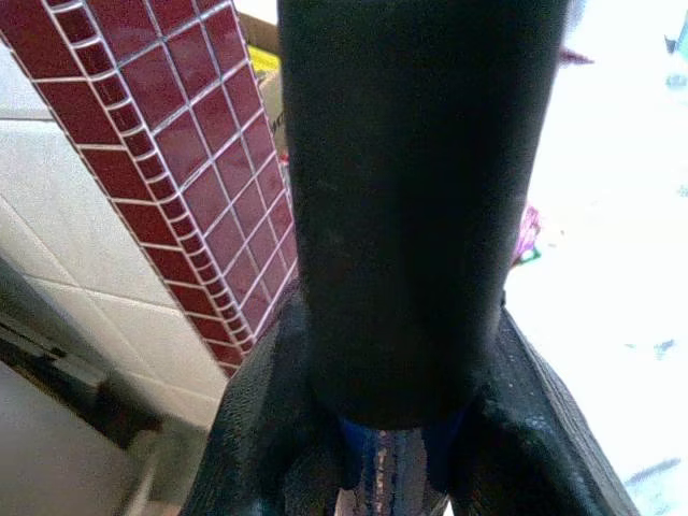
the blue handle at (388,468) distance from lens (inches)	2.6
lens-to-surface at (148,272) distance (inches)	16.4
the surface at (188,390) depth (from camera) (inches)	26.5
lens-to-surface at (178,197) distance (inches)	13.2
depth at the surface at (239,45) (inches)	15.0
